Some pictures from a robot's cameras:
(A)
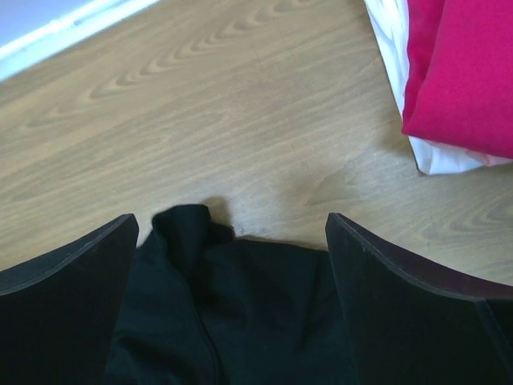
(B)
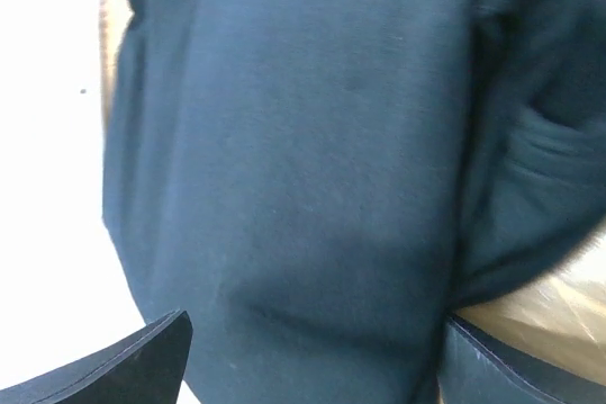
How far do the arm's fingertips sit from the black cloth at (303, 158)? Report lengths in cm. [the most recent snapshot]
roughly 5.3 cm

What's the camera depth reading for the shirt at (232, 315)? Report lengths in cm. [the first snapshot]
roughly 26.8 cm

